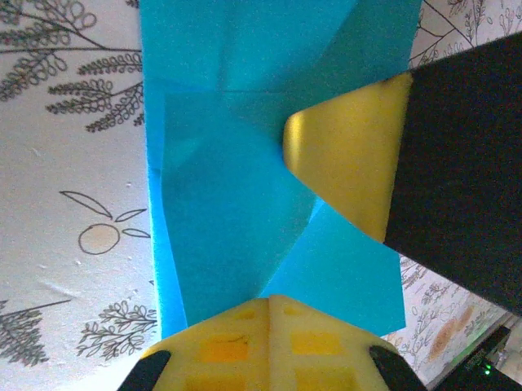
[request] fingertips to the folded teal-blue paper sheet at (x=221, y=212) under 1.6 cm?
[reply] no
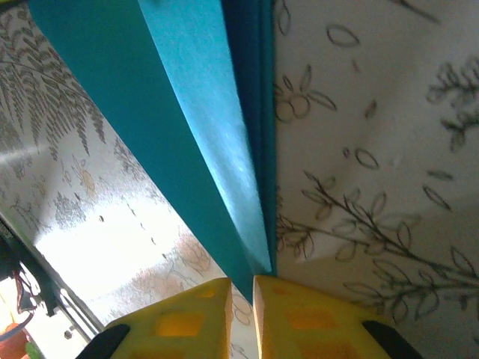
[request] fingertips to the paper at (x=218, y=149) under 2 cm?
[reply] no
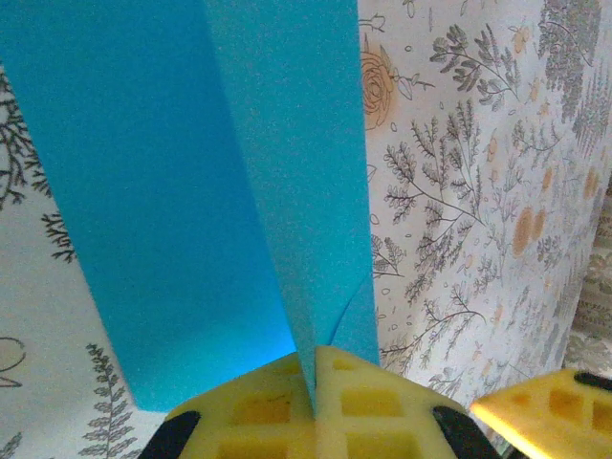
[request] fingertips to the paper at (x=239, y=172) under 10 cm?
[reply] yes
